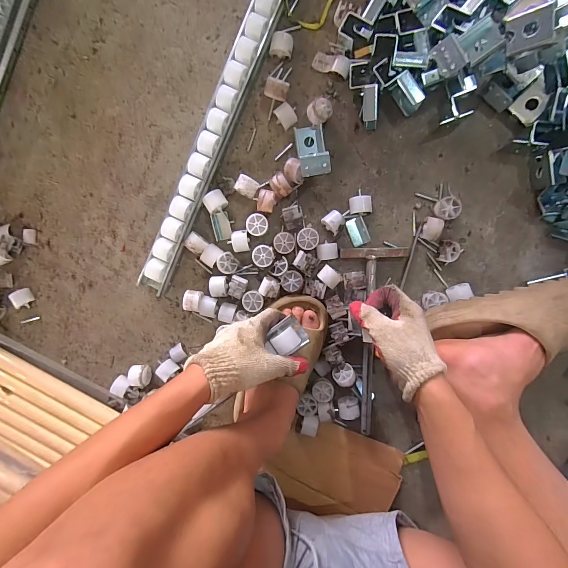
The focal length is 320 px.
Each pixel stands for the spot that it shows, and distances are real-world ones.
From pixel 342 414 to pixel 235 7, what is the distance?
670 millimetres

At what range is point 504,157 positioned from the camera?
19.51 inches

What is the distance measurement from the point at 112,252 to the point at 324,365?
415 millimetres

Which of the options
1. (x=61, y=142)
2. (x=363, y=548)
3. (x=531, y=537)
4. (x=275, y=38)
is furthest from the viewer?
(x=61, y=142)

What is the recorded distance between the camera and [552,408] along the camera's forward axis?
1.730 feet

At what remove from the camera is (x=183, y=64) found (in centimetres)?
52.0

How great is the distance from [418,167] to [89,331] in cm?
62.7

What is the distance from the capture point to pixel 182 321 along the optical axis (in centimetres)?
56.3

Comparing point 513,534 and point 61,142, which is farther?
point 61,142

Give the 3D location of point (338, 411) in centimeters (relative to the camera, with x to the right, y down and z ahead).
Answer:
(9.0, 21.3, 53.5)

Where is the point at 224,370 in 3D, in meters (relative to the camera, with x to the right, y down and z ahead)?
(-0.064, 0.092, 0.342)

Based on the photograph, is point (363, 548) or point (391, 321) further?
point (363, 548)

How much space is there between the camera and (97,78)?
1.724 ft

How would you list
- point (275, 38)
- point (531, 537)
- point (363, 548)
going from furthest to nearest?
point (275, 38) > point (363, 548) > point (531, 537)

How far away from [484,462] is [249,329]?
27.8cm

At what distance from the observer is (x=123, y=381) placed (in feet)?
1.844

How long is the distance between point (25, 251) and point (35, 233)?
0.123 feet

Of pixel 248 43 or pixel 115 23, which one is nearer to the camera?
pixel 248 43

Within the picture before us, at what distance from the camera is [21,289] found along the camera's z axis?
0.574 meters

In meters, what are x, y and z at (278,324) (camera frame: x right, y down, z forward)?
(-0.007, 0.052, 0.418)

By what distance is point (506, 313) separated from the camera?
0.434 metres

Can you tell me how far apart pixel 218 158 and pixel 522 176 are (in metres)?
0.476

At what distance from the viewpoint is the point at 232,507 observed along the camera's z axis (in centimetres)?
25.8
